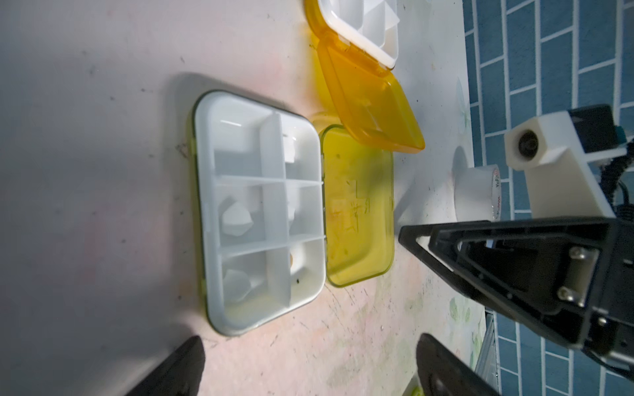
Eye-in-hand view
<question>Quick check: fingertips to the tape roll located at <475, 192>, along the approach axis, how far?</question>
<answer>about 9 inches</answer>
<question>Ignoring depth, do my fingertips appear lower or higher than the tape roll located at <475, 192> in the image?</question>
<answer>lower</answer>
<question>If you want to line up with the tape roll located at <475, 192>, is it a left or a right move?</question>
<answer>right</answer>
